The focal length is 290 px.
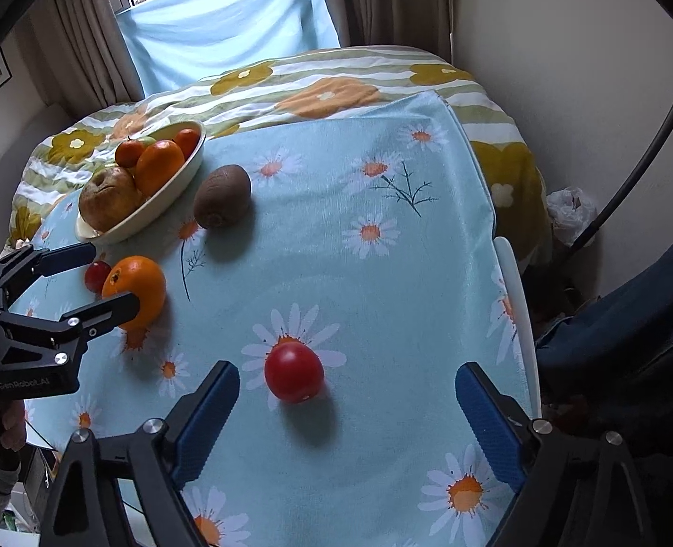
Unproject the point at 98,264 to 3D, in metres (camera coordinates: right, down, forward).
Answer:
(-0.228, -0.012, 0.208)

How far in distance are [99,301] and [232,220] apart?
122mm

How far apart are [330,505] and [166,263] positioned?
0.224 m

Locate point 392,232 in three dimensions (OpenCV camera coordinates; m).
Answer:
(0.040, -0.030, 0.204)

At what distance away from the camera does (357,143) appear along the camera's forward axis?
0.880ft

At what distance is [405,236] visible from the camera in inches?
7.92

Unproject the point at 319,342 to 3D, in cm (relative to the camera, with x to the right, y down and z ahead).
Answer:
(-1.0, 4.1, 16.9)

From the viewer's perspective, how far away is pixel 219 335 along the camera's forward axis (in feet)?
0.593

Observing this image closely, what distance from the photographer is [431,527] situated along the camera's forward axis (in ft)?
0.333

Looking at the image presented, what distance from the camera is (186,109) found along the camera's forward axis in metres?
0.839

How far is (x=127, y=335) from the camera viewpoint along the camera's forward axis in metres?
0.191

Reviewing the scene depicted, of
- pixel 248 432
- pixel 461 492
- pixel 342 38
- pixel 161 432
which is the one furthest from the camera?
pixel 342 38

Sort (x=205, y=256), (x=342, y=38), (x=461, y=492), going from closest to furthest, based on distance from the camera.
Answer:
(x=461, y=492) → (x=205, y=256) → (x=342, y=38)

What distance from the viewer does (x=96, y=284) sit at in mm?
206

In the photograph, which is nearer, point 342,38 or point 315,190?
point 315,190

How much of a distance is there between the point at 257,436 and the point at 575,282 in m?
0.792

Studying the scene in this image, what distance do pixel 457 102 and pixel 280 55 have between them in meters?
1.125

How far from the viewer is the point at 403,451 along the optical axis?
0.129m

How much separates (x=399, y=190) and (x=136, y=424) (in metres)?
0.273

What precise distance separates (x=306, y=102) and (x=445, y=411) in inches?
30.97

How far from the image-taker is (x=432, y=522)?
10.3 cm

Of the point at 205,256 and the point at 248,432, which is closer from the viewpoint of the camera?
the point at 248,432

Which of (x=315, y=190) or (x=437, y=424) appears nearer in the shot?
(x=437, y=424)
